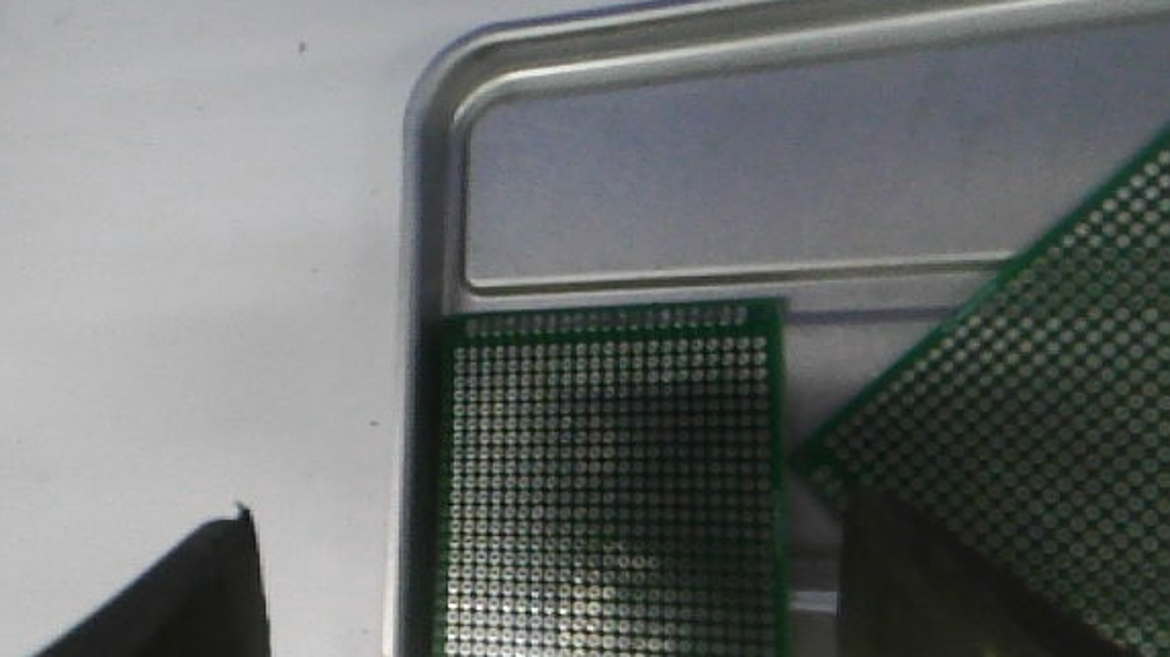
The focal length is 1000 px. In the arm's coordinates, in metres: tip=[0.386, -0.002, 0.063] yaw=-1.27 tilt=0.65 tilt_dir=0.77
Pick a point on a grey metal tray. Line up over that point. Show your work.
Grey metal tray: pixel (835, 144)
Going straight down, the gripper lands at: (665, 562)
Offset right in the image ~ 0.033 m
Offset up in the image ~ 0.068 m
Image right, in the arm's axes = (cos(yaw), sin(yaw)) = (cos(-1.27), sin(-1.27)) = (0.296, -0.955)
Image up, in the arm's axes = (-sin(yaw), cos(yaw)) = (0.955, 0.296)
Move = offset right * image right + offset up * image up = 0.033 * (0.296, -0.955) + 0.068 * (0.955, 0.296) = (0.075, -0.011) m
Target = tip + move = (0.386, -0.002) + (0.075, -0.011) = (0.461, -0.013) m
Distance to move = sqrt(0.075**2 + (-0.011)**2) = 0.076 m
Lined up to begin with (within 0.02 m)? 0.076 >= 0.02, so no
